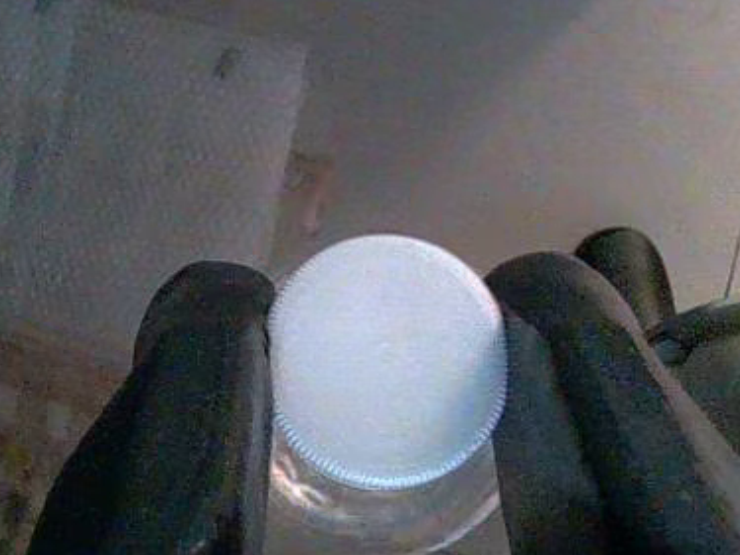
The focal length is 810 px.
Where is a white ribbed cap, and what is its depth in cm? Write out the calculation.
Location: (387, 328)
Opposite edges: (380, 235), (397, 489)
Span in pixels = √((397 − 380)² + (489 − 235)²) = 255 px
Actual span ≈ 2.8 cm
Depth = focal length × actual span ÷ span in pixels = 810 × 2.8 ÷ 255 = 8.9 cm
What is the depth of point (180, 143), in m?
0.64
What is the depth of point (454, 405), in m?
0.09
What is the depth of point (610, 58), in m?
0.59
